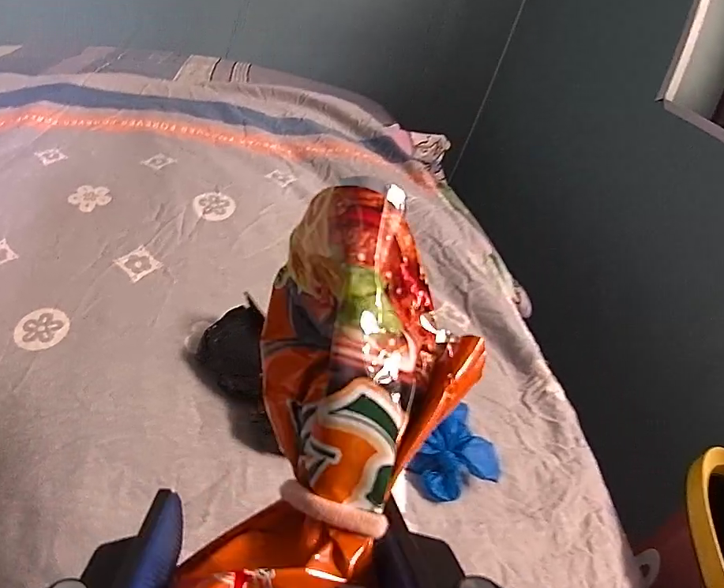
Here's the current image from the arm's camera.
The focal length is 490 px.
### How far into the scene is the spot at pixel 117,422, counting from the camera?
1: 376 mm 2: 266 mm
2

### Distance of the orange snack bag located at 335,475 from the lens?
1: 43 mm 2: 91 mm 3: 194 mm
2

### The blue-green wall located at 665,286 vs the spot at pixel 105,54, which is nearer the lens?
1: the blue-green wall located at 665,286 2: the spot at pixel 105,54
1

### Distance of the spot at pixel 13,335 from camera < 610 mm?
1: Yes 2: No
1

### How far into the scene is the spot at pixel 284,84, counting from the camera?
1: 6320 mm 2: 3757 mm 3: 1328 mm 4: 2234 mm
3

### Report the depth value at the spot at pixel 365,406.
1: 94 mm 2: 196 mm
1

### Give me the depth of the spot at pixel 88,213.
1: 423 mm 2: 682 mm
1

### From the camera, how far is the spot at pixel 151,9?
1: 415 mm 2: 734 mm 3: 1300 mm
3

